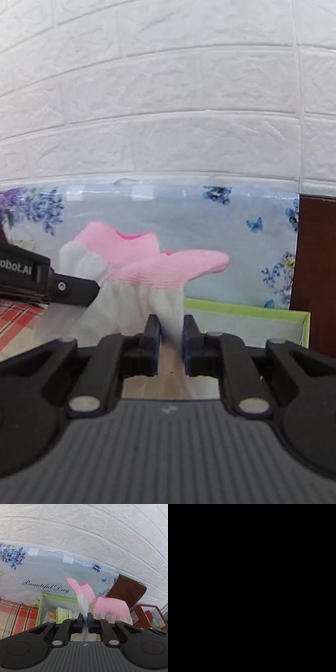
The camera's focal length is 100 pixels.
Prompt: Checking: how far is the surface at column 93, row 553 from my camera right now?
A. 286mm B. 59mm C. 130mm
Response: A

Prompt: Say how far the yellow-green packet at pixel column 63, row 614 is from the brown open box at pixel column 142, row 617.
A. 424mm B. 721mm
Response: A

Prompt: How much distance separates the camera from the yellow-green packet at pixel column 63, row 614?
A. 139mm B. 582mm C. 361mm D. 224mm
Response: C

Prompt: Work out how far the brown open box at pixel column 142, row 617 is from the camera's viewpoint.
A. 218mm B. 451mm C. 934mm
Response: B

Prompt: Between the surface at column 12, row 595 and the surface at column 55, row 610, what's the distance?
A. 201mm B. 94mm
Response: A

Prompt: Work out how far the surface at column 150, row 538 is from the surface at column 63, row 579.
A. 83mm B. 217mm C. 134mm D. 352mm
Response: D

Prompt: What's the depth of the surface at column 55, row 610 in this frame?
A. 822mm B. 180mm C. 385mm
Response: C

